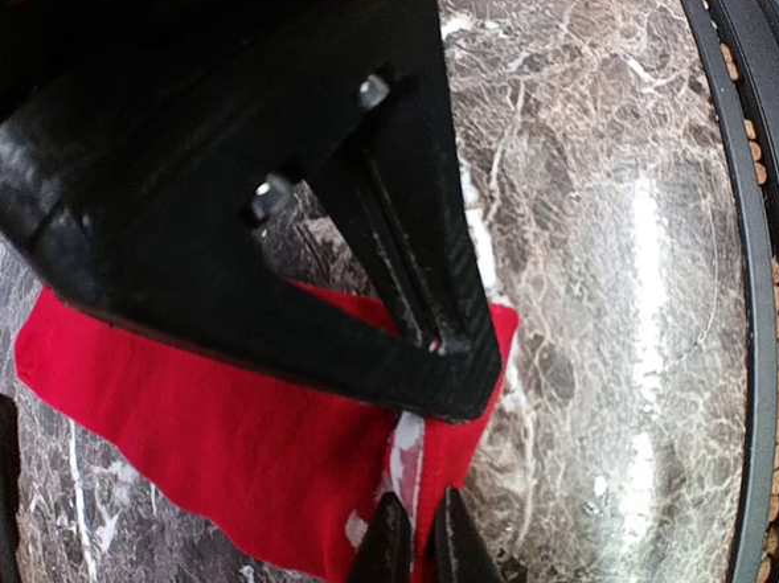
### Tell me the gap between the fingertips and the red fabric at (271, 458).
A. 3 cm
B. 5 cm
C. 8 cm
D. 1 cm
B. 5 cm

